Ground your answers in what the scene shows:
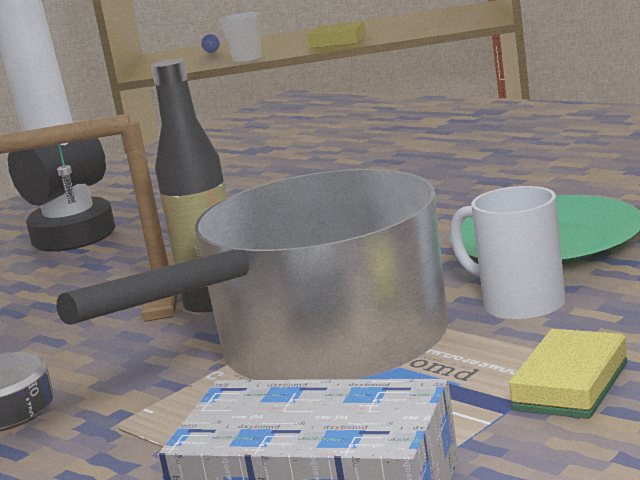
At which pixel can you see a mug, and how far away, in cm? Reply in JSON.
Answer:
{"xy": [514, 251], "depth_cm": 101.2}

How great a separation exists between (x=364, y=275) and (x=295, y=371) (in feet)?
0.32

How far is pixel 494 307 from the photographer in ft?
3.42

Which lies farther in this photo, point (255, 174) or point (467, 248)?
point (255, 174)

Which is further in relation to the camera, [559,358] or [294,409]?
[559,358]

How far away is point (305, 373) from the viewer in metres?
0.97

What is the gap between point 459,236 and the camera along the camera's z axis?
1088mm

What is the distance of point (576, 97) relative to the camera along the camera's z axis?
3263mm

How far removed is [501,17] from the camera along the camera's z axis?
2.48 metres

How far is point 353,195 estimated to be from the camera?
111.3 centimetres

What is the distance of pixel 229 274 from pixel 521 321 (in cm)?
25.6

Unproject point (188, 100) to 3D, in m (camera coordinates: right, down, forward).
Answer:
(-0.118, -0.125, 1.111)

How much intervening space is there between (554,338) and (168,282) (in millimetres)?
289

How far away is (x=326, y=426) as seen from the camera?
0.77 meters

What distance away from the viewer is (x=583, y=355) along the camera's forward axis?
890 millimetres

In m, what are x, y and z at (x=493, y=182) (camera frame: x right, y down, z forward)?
(0.195, -0.065, 1.394)

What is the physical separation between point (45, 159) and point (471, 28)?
4.121 ft

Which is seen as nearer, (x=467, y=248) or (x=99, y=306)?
(x=99, y=306)

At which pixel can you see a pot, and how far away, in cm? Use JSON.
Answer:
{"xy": [309, 289], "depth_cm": 93.9}
